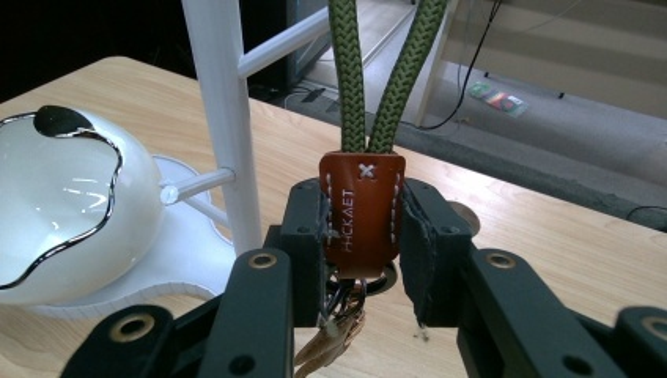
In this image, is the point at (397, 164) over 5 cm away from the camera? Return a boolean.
true
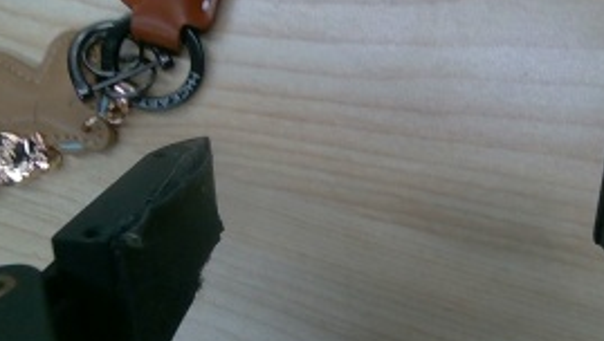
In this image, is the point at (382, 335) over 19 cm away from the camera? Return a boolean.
false
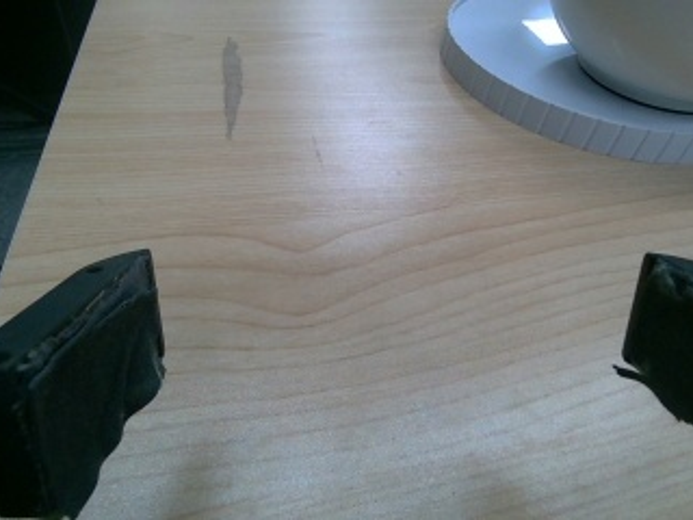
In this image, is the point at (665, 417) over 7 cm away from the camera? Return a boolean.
true
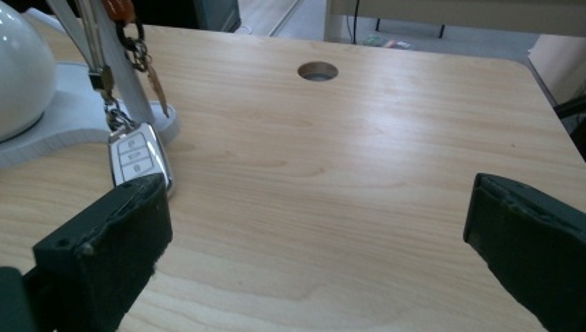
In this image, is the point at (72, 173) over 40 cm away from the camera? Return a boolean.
false
